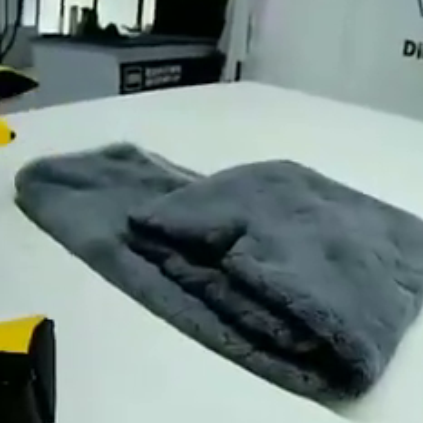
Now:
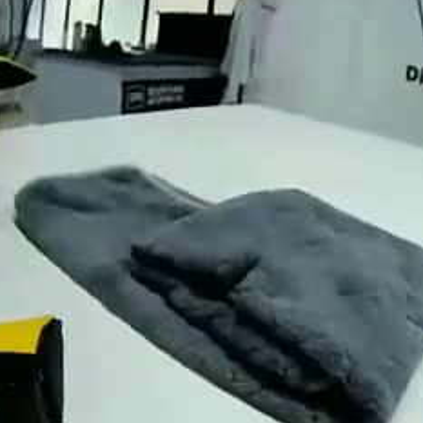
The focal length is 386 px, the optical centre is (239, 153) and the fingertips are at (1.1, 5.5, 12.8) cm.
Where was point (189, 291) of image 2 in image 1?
[184, 259]
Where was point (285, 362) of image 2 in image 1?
[275, 323]
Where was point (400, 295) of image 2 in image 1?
[388, 259]
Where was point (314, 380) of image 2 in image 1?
[304, 340]
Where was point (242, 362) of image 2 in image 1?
[234, 325]
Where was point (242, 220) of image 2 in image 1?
[231, 190]
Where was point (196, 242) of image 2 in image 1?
[186, 211]
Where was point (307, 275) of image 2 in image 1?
[296, 241]
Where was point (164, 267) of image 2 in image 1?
[158, 237]
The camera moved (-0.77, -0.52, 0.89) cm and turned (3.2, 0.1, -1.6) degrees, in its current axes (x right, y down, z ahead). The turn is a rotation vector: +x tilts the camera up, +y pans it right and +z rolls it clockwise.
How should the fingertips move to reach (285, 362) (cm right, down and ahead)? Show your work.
Same point in image 1: (275, 323)
Lens distortion: too large to triangulate
Depth by eye ≈ 17.4 cm
Right of the camera ≈ 2.3 cm
Down from the camera ≈ 10.6 cm
From the fingertips = (right, down, depth) - fingertips = (2.3, 10.6, 17.4) - (1.1, 5.5, 12.8) = (1.2, 5.1, 4.6) cm
Between the fingers? no
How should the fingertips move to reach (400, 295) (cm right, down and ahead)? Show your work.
Same point in image 1: (388, 259)
Lens distortion: too large to triangulate
Depth by eye ≈ 23.0 cm
Right of the camera ≈ 10.8 cm
Down from the camera ≈ 9.5 cm
From the fingertips = (right, down, depth) - fingertips = (10.8, 9.5, 23.0) - (1.1, 5.5, 12.8) = (9.7, 4.0, 10.2) cm
Between the fingers? no
